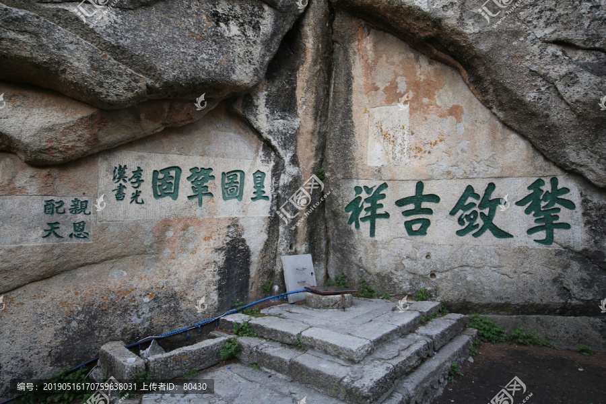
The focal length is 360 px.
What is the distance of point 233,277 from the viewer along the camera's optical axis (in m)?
4.93

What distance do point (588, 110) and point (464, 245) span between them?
2177mm

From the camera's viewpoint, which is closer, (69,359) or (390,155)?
(69,359)

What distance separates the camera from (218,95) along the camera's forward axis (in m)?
4.40

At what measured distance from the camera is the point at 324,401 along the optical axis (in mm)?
3174

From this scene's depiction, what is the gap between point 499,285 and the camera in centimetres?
484

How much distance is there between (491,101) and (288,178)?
10.0 ft

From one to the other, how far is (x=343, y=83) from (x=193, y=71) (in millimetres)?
2581

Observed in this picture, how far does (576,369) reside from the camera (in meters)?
4.08

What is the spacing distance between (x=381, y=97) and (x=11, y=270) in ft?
16.5

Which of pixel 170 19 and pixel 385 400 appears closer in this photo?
pixel 385 400

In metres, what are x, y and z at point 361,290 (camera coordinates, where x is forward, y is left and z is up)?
(5.50, -0.91, -1.37)

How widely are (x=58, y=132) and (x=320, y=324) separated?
3.45 metres

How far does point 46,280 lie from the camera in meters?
3.64

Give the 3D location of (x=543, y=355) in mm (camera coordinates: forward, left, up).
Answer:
(4434, -2992, -1909)

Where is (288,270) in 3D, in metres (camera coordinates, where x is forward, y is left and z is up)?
(5.40, 0.22, -1.04)

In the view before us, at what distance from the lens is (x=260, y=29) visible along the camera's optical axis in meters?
4.57

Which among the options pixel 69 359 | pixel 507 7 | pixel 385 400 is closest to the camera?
pixel 385 400

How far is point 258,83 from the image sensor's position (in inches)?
187

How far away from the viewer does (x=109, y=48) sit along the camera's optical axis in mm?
3424

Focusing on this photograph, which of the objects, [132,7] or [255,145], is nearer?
[132,7]

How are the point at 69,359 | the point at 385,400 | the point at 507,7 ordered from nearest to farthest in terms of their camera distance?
the point at 385,400
the point at 69,359
the point at 507,7

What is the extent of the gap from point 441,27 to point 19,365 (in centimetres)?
608
